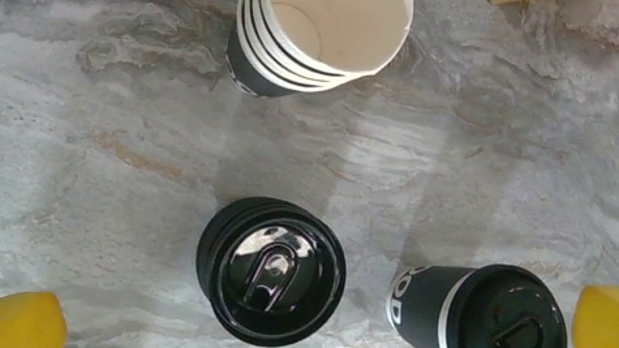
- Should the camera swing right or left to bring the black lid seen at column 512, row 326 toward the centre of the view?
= right
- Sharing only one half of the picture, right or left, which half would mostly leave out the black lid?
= left
